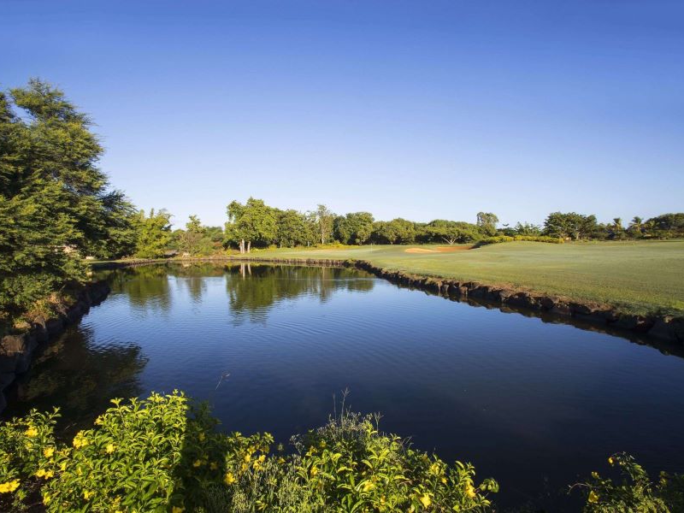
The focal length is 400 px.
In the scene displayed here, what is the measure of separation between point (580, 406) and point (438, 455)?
6.08 m

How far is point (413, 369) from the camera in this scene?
56.0ft

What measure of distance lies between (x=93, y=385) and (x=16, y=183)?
16304 mm

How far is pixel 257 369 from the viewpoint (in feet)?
56.8

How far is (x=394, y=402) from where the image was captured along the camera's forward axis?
13.7 metres

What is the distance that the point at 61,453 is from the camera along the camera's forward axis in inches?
222

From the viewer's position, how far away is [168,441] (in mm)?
5557

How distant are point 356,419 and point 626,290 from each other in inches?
949

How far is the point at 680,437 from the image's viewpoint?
10980 mm

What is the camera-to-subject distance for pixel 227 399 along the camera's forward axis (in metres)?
14.1

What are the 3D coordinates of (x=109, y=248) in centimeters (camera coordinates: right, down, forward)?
(-2298, -79, 3901)

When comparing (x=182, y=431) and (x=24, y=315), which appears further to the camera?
(x=24, y=315)

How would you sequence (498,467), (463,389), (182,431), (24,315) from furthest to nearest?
(24,315) > (463,389) > (498,467) > (182,431)

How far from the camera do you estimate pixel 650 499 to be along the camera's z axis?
558cm

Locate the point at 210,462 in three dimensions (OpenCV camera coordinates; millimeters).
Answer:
(-1907, 2987, 5776)

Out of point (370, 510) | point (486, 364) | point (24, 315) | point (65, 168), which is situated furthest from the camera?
point (65, 168)

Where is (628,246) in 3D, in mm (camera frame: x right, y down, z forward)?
(47094, -1597, 66850)

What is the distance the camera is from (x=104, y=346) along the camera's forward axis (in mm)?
21428

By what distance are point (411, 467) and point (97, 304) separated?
3706 centimetres

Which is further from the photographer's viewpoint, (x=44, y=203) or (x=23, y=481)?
(x=44, y=203)

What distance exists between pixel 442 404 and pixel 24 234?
2114 centimetres

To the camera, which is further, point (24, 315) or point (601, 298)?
point (601, 298)

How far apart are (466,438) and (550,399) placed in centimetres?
451
